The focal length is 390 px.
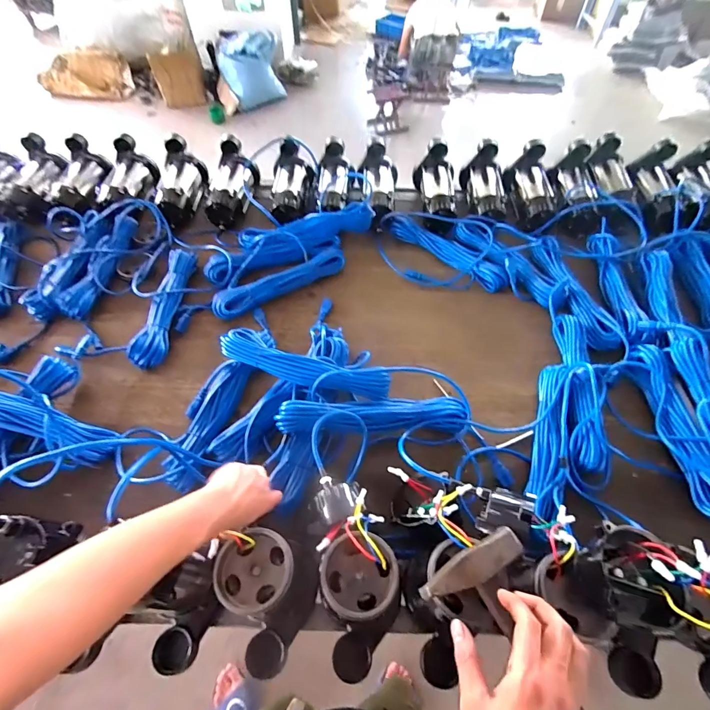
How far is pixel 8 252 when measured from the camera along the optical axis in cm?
102.4

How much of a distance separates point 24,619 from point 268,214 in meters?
0.984

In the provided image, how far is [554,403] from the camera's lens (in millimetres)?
756

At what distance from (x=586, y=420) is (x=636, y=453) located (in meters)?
0.208

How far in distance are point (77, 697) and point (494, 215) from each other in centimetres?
184.4

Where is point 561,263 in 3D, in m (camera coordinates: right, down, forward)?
(0.531, -0.236, 1.003)

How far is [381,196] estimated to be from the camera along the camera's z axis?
1068mm

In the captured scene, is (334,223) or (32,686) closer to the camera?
(32,686)

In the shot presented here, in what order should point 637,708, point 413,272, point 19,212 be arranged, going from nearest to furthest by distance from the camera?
point 413,272
point 19,212
point 637,708

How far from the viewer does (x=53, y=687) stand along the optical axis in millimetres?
1157

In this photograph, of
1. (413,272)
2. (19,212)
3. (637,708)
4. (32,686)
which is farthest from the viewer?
(637,708)

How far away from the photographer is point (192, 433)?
72.6cm

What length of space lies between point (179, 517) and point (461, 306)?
2.518 feet

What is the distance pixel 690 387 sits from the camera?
751 millimetres

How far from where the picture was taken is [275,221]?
1066 millimetres

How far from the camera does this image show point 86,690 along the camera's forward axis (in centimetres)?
115.1

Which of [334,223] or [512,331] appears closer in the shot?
[512,331]

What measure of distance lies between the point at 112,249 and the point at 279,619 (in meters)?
0.958

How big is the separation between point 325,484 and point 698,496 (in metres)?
0.655

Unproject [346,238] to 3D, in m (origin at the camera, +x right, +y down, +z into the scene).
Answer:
(-0.023, -0.329, 1.104)

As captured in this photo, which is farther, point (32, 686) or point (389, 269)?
point (389, 269)

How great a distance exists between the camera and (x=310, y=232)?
1039 mm

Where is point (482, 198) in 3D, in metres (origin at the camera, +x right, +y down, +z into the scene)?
(0.358, -0.438, 1.093)
